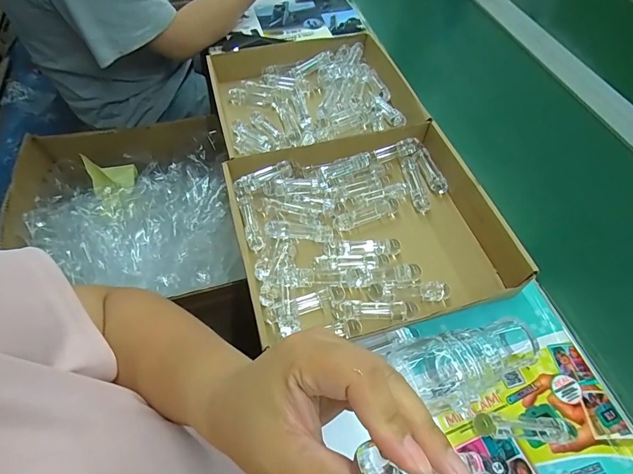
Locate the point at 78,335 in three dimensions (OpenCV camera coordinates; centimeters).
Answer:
(-16.7, 6.9, 26.9)

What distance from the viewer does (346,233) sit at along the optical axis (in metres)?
0.513

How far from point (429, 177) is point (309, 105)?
26.6 centimetres

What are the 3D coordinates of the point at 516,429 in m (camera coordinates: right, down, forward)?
(0.197, 0.189, 0.376)

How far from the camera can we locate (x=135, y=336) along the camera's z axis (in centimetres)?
29.4

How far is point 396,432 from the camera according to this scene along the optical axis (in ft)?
0.484

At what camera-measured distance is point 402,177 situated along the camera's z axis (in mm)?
572

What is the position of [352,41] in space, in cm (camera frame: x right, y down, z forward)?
(6.7, -36.6, 71.6)

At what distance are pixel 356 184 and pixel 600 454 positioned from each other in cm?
40.3

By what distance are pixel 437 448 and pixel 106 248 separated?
0.646 meters

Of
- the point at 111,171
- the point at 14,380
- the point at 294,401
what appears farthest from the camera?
the point at 111,171

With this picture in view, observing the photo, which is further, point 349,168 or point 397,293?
point 349,168

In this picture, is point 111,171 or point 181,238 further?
point 111,171

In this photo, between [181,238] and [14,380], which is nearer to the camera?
[14,380]

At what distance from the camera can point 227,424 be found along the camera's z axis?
0.645 ft

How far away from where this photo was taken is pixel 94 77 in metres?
0.822

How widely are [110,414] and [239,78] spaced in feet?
2.027

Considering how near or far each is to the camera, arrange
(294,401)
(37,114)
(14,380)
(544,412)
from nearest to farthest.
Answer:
(294,401) < (14,380) < (544,412) < (37,114)

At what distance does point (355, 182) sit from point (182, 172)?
1.488 feet

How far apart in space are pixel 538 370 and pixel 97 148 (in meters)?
0.873

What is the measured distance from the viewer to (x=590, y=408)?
396 millimetres

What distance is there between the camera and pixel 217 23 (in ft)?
2.589

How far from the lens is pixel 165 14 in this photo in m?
0.686
